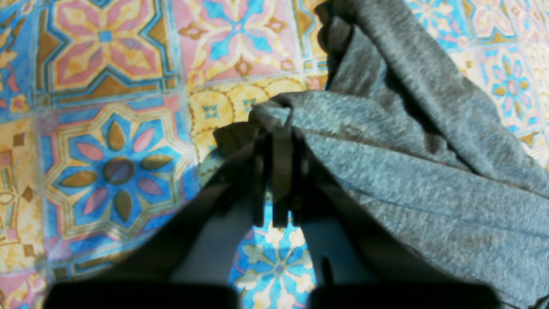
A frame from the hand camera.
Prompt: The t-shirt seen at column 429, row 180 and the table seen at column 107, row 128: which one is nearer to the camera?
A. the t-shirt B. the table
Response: B

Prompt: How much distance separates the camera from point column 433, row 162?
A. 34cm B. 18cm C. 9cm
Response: B

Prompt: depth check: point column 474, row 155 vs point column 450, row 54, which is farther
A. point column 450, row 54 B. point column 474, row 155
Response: A

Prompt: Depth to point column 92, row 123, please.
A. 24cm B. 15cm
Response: B

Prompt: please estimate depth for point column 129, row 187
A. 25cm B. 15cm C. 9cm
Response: B

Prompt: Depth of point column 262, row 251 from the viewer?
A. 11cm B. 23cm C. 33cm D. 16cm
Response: D

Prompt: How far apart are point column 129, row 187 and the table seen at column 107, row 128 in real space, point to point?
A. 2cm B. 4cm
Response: B

